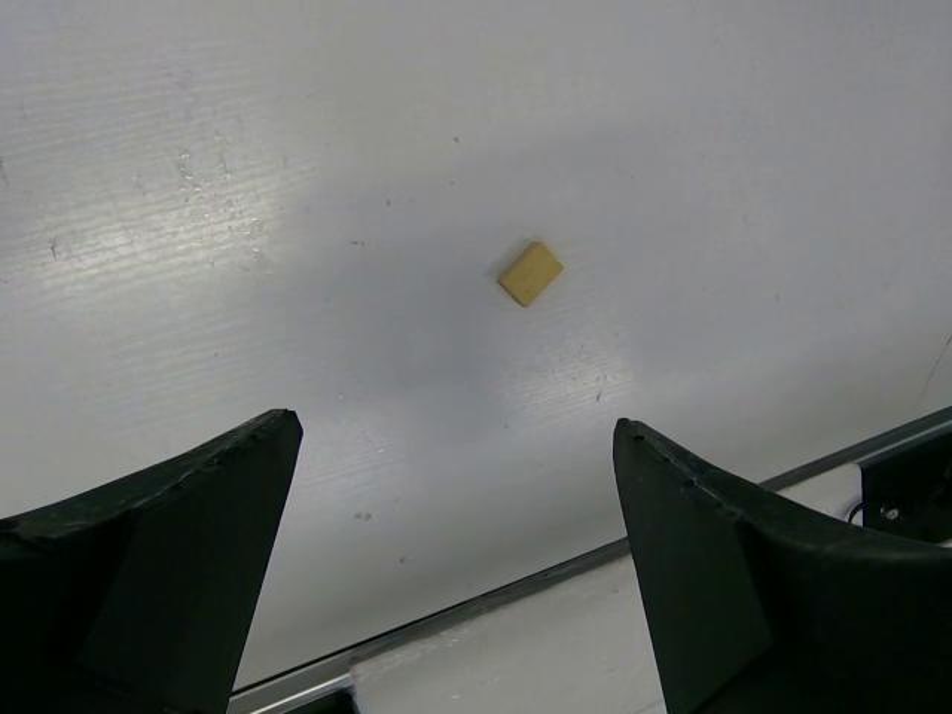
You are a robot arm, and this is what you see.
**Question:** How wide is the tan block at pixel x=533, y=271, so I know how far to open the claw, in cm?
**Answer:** 2.3 cm

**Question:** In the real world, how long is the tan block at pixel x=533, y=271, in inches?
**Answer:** 1.3 in

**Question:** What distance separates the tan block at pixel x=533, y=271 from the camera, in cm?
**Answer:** 33.5 cm

